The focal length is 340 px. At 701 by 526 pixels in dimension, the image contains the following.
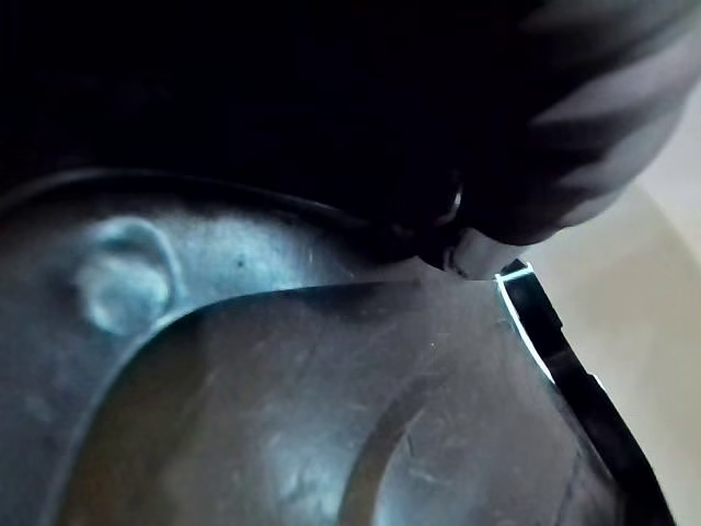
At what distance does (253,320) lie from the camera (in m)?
0.091

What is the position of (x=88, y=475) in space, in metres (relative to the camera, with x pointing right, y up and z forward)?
(-0.051, -0.036, 0.065)

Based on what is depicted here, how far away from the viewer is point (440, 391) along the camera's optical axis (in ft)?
0.346

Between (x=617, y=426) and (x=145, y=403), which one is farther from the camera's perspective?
(x=617, y=426)

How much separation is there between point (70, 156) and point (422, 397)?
11.0cm

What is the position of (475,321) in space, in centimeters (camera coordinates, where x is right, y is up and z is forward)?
(4.2, -1.4, 12.3)

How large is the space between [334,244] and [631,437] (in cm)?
12.1

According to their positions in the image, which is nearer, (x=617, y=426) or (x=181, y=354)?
(x=181, y=354)

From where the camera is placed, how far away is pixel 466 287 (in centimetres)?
12.6

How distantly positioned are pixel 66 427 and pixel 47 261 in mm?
36

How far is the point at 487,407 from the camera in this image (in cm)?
11.1

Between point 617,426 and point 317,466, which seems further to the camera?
point 617,426

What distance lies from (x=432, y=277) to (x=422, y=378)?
35mm

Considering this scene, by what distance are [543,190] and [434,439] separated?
0.071 metres

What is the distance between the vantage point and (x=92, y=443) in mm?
68

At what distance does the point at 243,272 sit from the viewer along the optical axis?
0.304 feet

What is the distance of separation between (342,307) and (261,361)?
2.7 cm

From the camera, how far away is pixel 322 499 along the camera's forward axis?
0.265 ft

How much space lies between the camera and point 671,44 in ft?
0.157

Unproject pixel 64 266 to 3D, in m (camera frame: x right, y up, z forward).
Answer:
(-0.065, 0.004, 0.077)

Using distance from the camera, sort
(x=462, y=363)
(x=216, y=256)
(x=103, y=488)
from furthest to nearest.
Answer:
(x=462, y=363), (x=216, y=256), (x=103, y=488)

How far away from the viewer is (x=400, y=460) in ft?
0.295

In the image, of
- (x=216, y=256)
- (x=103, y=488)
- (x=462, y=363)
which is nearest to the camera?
(x=103, y=488)
